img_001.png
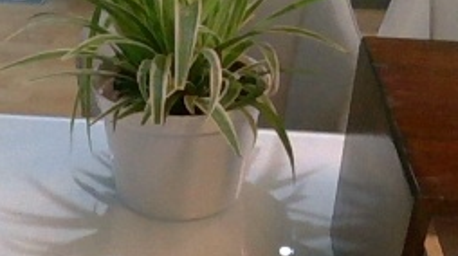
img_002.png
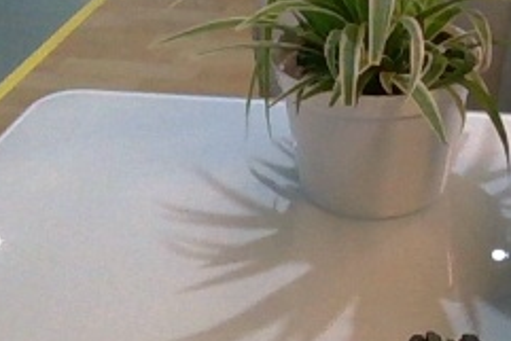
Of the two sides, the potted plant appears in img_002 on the right.
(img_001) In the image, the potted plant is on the left.
